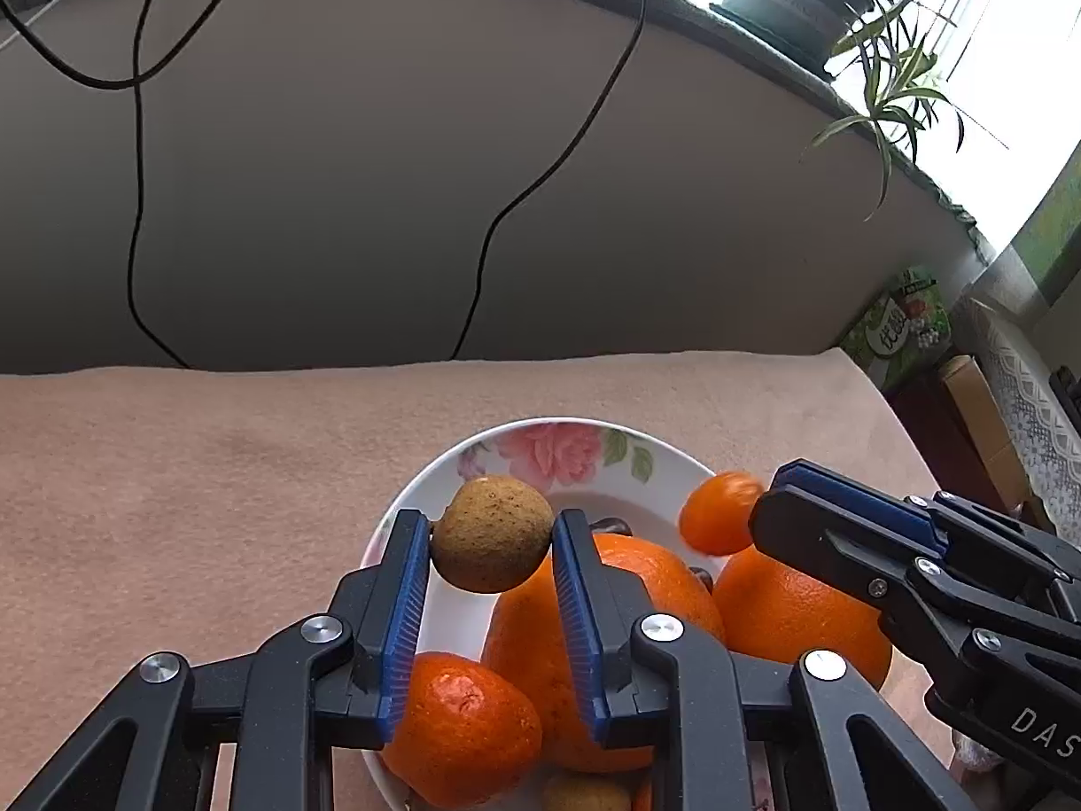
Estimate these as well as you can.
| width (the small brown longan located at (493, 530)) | 1 in |
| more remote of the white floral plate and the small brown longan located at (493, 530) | The white floral plate |
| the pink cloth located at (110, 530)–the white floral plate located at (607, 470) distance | 7 in |
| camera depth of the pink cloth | 6 in |
